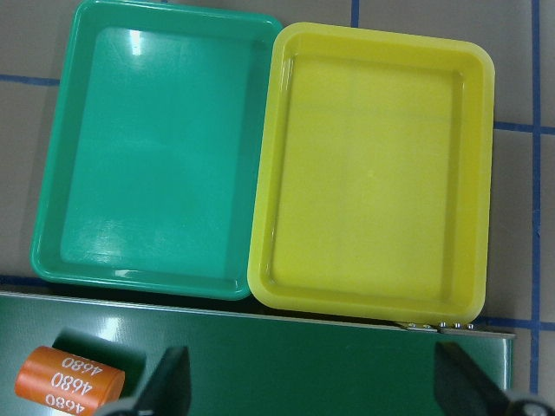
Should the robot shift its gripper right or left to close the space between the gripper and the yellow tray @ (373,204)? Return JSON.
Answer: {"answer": "right"}
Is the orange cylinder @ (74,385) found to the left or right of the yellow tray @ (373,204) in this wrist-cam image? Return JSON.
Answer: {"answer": "left"}
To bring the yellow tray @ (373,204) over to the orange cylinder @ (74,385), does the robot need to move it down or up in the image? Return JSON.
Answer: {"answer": "down"}
